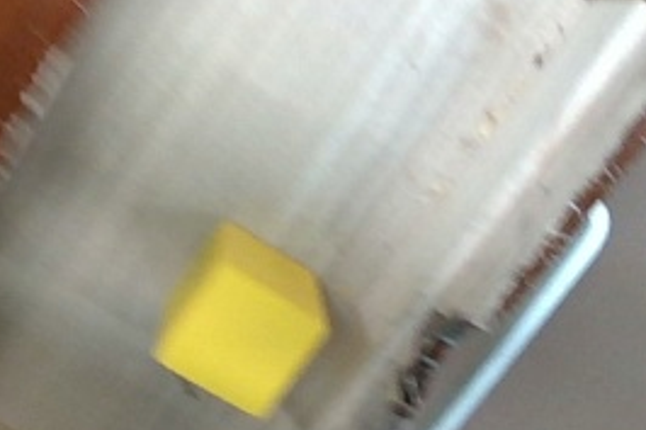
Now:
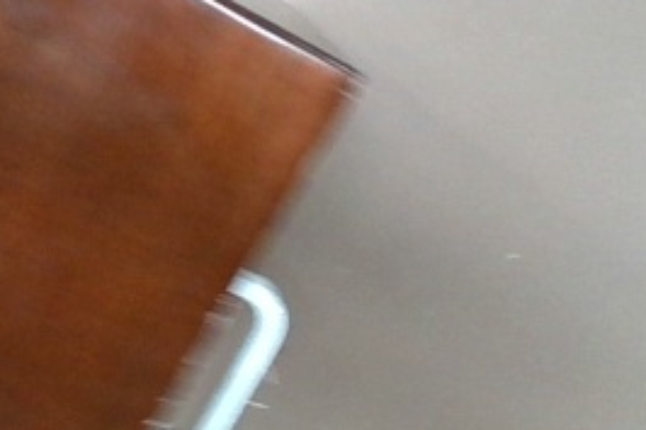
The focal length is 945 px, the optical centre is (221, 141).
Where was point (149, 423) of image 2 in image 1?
[69, 30]
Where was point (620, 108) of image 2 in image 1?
out of view
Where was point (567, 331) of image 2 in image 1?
hidden
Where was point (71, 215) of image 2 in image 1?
out of view
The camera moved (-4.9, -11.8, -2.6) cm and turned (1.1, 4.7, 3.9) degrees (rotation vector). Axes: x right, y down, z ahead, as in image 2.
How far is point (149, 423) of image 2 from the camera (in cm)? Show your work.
In image 1: (69, 30)
Lens distortion: small
With the camera's turn undone = (69, 30) rotated by (-1.1, -4.7, -3.9) degrees = (-18, 60)
Parallax in y = 60 − 423 = -363 px
Pixels from centre = 60 − 141 = -81 px
Depth = (focal length × move down − pixels from centre × move ahead) ÷ parallax = (945 × (-11.8) − (-81) × (-2.6)) ÷ (-363) = (-11151 − 210.6) ÷ (-363) = -11361.6 ÷ (-363) = 31.3 cm
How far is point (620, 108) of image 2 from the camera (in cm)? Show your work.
In image 1: out of view, so can't triangulate
Depth ≈ 50.9 cm
